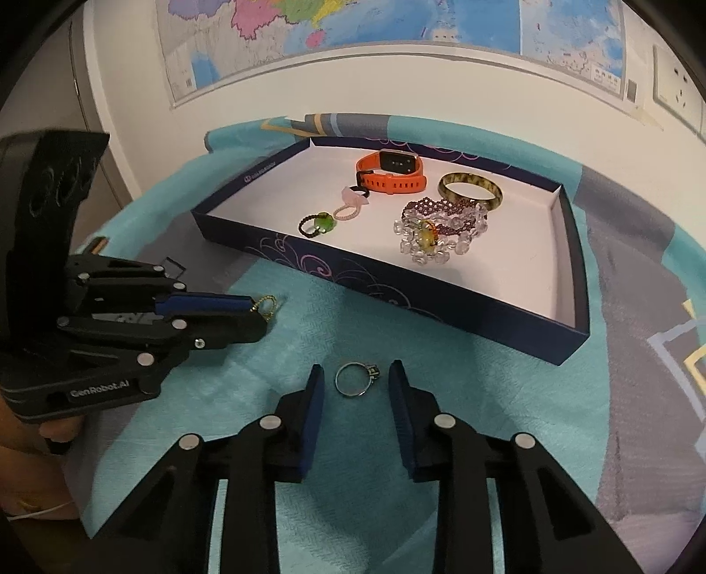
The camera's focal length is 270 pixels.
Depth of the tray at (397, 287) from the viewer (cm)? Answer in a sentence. The camera is separated from the tray at (397, 287) by 13.8 cm.
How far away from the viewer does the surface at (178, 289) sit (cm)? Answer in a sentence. Measured from the camera, the surface at (178, 289) is 12.6 cm away.
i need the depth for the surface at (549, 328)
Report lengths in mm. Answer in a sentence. Seen from the camera, the surface at (549, 328) lies at a depth of 101 mm.
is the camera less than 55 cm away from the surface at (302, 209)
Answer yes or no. Yes.
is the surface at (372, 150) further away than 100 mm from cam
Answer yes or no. Yes.
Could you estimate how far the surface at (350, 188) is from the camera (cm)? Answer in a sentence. Looking through the camera, the surface at (350, 188) is about 23.2 cm away.
